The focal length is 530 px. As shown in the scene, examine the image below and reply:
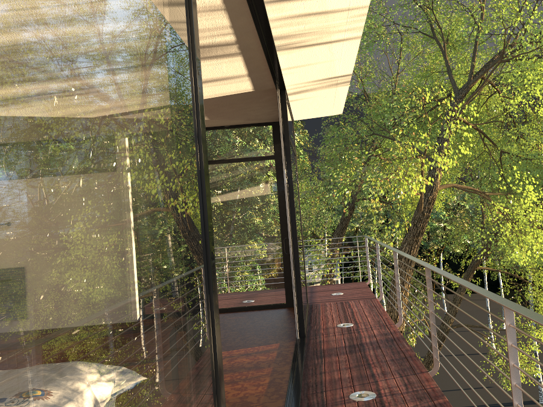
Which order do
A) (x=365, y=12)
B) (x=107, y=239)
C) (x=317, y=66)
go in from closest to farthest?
1. (x=107, y=239)
2. (x=365, y=12)
3. (x=317, y=66)

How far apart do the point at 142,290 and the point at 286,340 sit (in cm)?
474

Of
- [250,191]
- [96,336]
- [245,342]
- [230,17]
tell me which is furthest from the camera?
[250,191]

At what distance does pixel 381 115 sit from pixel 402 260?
375cm

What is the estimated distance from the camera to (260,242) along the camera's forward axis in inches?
282

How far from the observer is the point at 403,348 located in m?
4.50

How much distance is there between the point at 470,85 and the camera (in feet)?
38.9

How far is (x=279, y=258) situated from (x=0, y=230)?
22.3ft

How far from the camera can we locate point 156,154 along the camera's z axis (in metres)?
0.78

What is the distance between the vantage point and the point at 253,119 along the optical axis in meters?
6.61

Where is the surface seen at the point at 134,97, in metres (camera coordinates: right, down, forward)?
(-0.18, -0.14, 0.70)

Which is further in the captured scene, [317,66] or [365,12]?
[317,66]

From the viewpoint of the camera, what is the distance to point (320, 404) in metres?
3.40

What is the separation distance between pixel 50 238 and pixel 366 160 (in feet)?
39.9

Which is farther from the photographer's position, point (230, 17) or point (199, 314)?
point (230, 17)

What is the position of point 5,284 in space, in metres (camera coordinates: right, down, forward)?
(-0.19, 0.06, 0.40)

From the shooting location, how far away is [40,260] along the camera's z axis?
0.45 meters

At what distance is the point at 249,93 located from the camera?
5303 millimetres

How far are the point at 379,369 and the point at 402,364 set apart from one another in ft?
0.67

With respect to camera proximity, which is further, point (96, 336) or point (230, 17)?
point (230, 17)

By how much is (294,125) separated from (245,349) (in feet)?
73.3

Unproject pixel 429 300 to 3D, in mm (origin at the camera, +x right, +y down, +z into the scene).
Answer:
(1155, 710, 3829)

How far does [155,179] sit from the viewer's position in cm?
77
